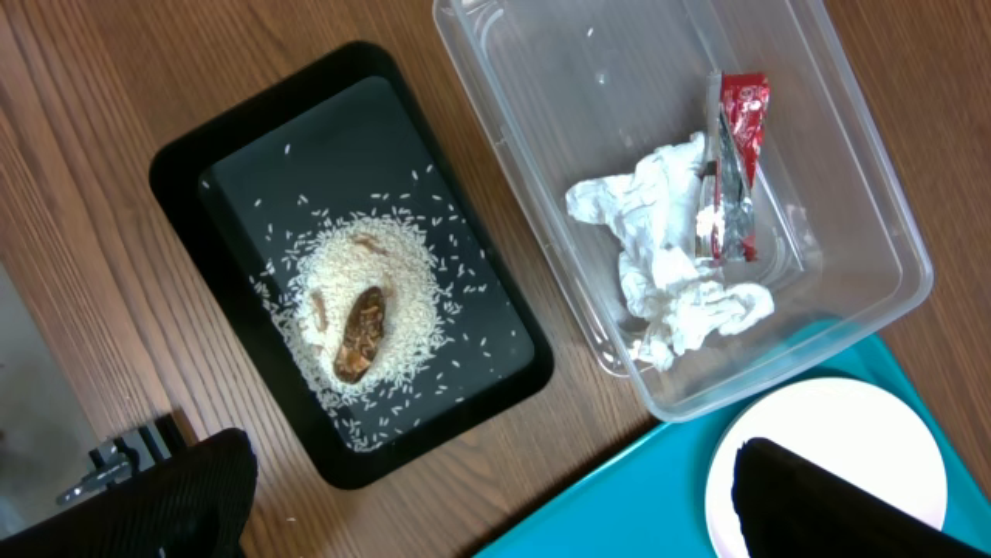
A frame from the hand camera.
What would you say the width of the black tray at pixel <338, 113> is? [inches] Approximately 7.5 inches
